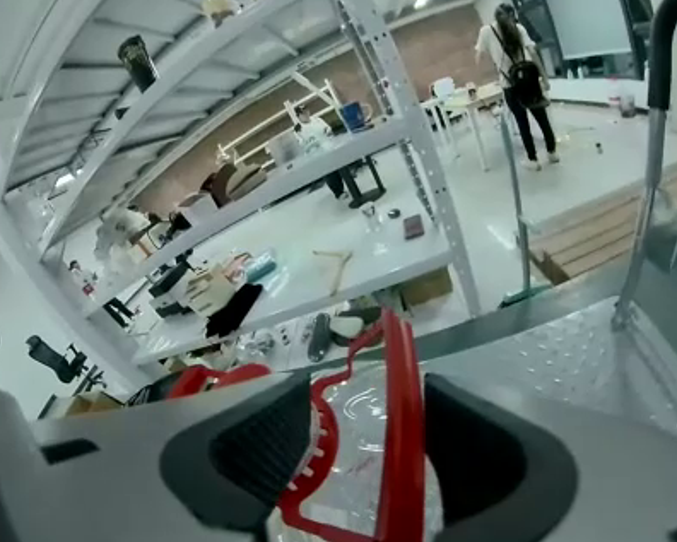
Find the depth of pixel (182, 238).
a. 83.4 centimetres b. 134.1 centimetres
a.

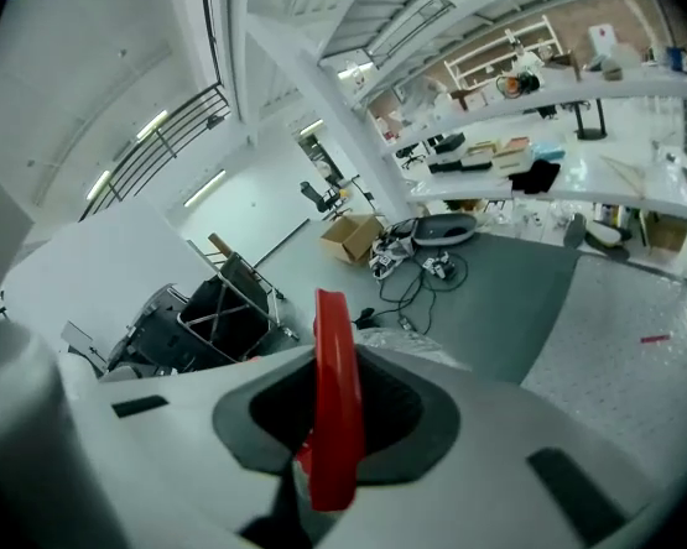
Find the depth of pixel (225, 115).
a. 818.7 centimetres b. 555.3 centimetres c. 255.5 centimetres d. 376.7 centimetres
c.

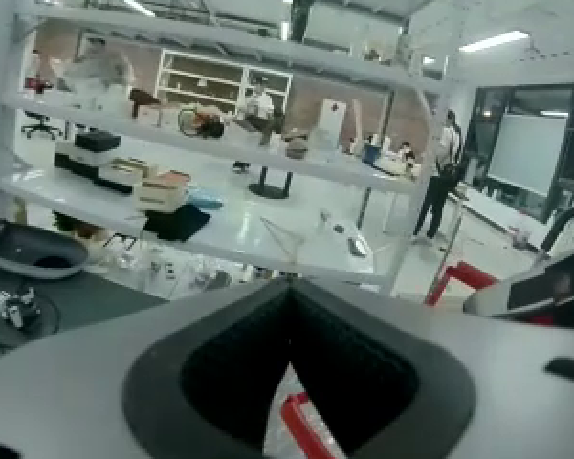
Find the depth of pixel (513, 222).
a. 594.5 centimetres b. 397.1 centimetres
b.

